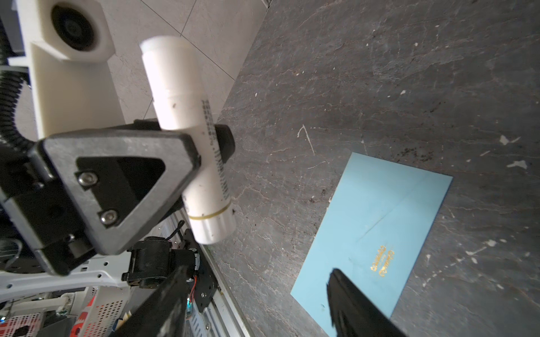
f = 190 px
In this image, is the envelope at pixel (380, 218) less than 10 cm from the tips of the fingers?
(A) No
(B) Yes
(A)
Do you know how far the fingertips are from the glue stick at pixel (187, 131)?
(A) 4.3 cm
(B) 7.3 cm
(B)
